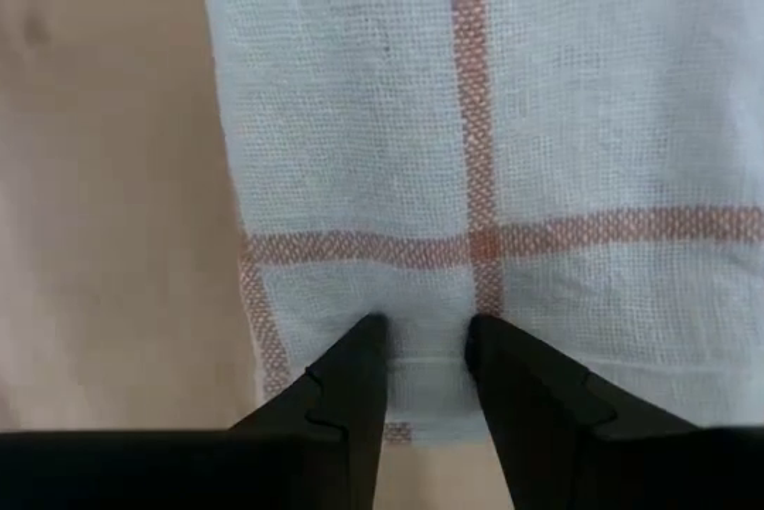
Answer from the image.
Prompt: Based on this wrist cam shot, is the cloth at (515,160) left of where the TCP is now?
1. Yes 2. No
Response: 2. No

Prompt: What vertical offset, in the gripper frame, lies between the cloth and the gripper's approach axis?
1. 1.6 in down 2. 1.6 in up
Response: 2. 1.6 in up

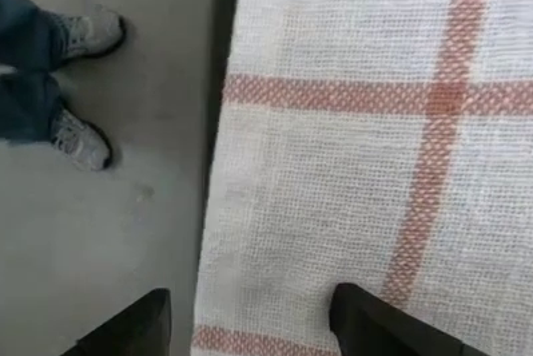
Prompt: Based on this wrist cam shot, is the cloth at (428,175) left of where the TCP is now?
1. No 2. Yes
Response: 1. No

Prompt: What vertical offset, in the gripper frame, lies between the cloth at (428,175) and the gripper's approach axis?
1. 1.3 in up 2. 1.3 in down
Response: 1. 1.3 in up

